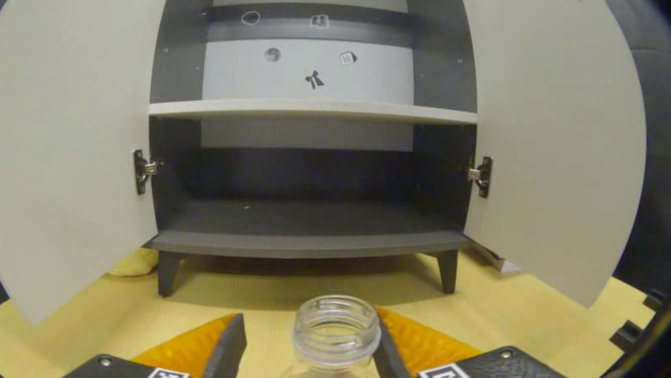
<question>The grey cabinet at column 312, row 225 vs the spot at column 441, row 117, which is nearer the lens?
[1] the grey cabinet at column 312, row 225
[2] the spot at column 441, row 117</question>
<answer>2</answer>
<question>is the spot at column 194, row 145 closer than 100 centimetres to the camera
[1] Yes
[2] No</question>
<answer>1</answer>
<question>Now find how far the grey cabinet at column 312, row 225 is from the spot at column 421, row 35.
[1] 26.5 centimetres
[2] 54.0 centimetres</question>
<answer>2</answer>
<question>Looking at this photo, would you say the spot at column 254, row 100 is nearer to the camera than the spot at column 421, row 35?
[1] No
[2] Yes</question>
<answer>2</answer>
<question>Which of the spot at column 442, row 351 and the spot at column 496, row 69 is at the greater distance from the camera?
[1] the spot at column 442, row 351
[2] the spot at column 496, row 69</question>
<answer>2</answer>
<question>What is the distance between the camera and the spot at column 178, row 169?
[1] 30.2 centimetres
[2] 14.6 centimetres
[3] 21.0 centimetres
[4] 43.5 centimetres</question>
<answer>4</answer>
